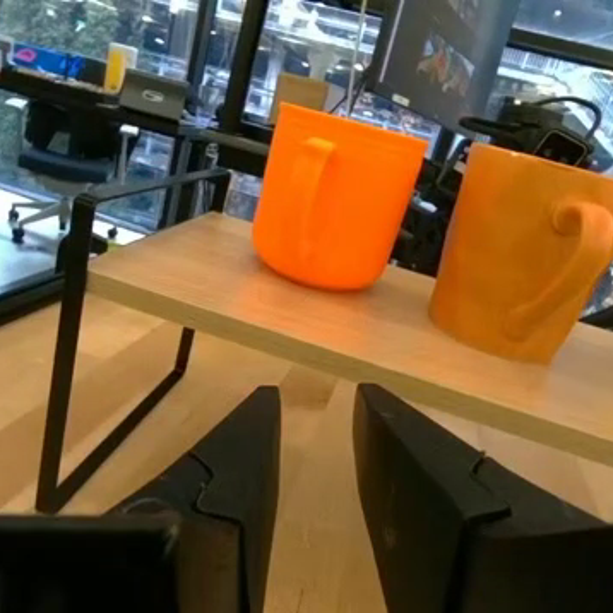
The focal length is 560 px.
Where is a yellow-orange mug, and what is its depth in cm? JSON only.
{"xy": [341, 172], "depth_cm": 28.2}
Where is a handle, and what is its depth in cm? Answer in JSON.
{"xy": [315, 148], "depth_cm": 27.9}
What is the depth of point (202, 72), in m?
2.727
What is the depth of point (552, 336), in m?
0.281
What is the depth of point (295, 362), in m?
0.246
